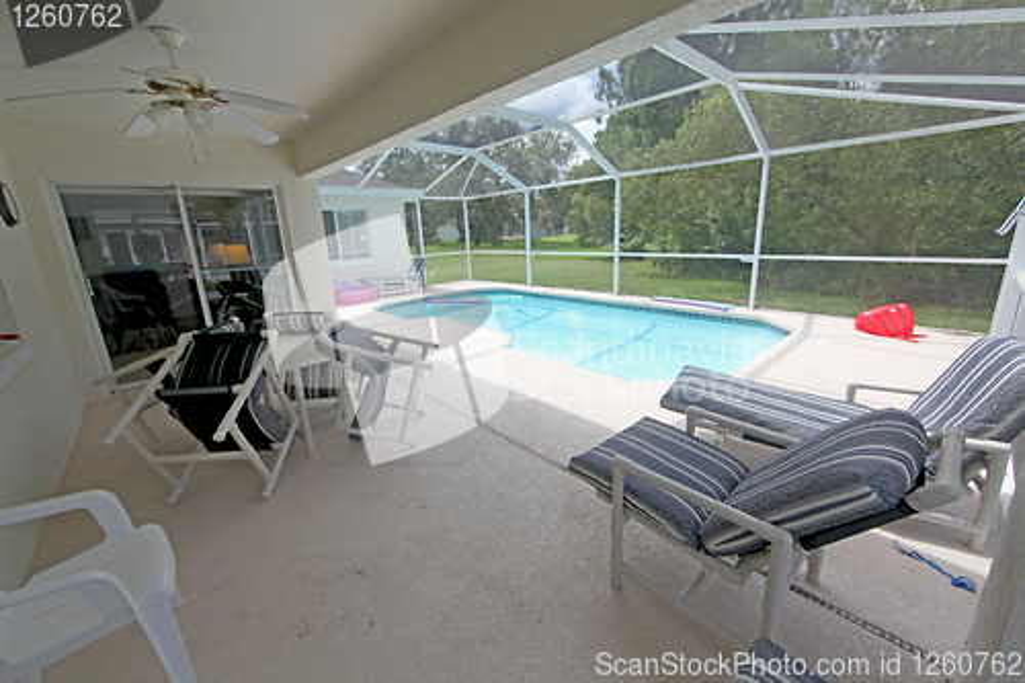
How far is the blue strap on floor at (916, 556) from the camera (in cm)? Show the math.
Edge pixels: (894, 548), (977, 590)
True size ~ 34.6 cm
Size in the image = sqrt((977 - 894)**2 + (590 - 548)**2) = 93 px
Focal length ~ 400 px
Distance = focal length * true size / size in the image = 400 * 34.6 / 93 = 148.8 cm
